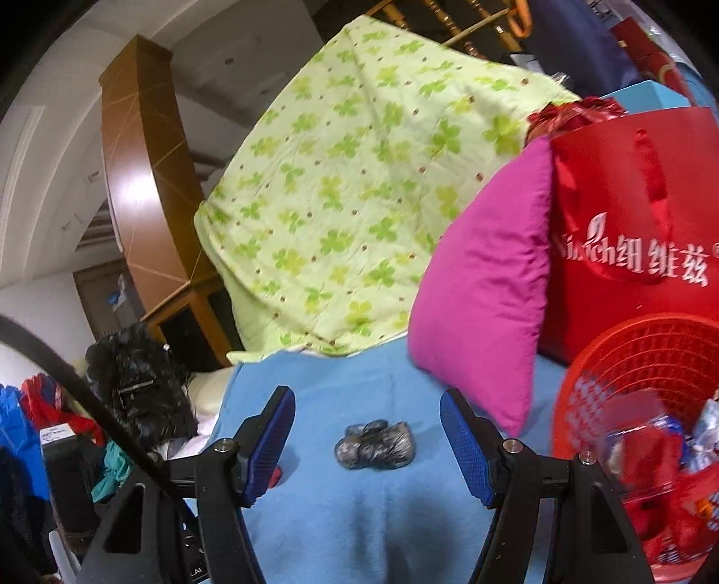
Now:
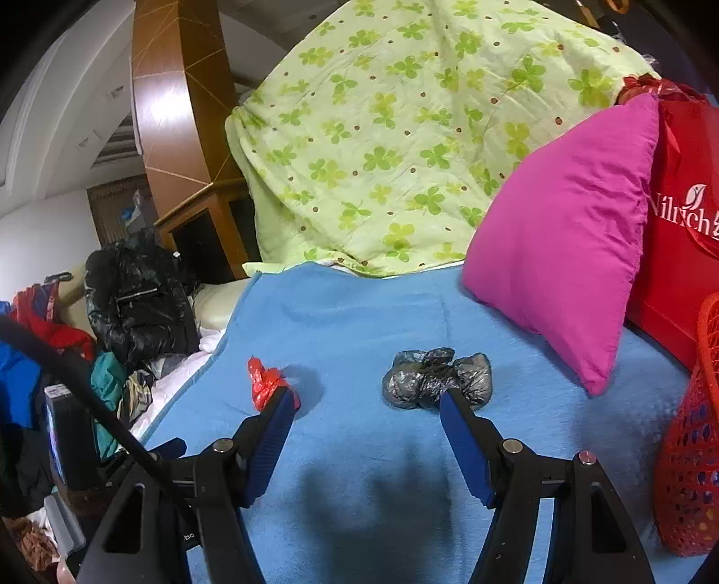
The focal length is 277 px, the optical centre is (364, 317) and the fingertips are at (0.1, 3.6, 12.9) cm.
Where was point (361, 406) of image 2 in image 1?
[325, 469]
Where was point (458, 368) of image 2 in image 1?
[384, 435]
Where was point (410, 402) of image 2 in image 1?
[355, 464]
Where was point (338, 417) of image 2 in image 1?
[308, 479]
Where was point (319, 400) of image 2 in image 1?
[295, 468]
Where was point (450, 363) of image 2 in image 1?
[380, 432]
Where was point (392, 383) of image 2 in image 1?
[339, 452]
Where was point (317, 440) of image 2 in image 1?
[293, 497]
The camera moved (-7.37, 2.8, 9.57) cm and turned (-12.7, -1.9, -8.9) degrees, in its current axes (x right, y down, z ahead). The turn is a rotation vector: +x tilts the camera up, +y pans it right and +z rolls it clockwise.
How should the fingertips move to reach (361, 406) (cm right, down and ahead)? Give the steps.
Match in image 1: (325, 469)
Lens distortion: too large to triangulate
Depth by eye ≈ 32.8 cm
Right of the camera ≈ -0.3 cm
Down from the camera ≈ 10.9 cm
From the fingertips = (right, down, depth) − fingertips = (-0.3, 10.9, 32.8) − (0.1, 3.6, 12.9) = (-0.4, 7.3, 19.9) cm
Would closing now pinch that exact spot? no
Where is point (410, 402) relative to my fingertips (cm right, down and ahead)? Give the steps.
Match in image 1: (355, 464)
Lens distortion: too large to triangulate
Depth by eye ≈ 27.8 cm
Right of the camera ≈ 4.9 cm
Down from the camera ≈ 8.9 cm
From the fingertips = (right, down, depth) − fingertips = (4.9, 8.9, 27.8) − (0.1, 3.6, 12.9) = (4.8, 5.3, 14.9) cm
Would closing now pinch that exact spot? no
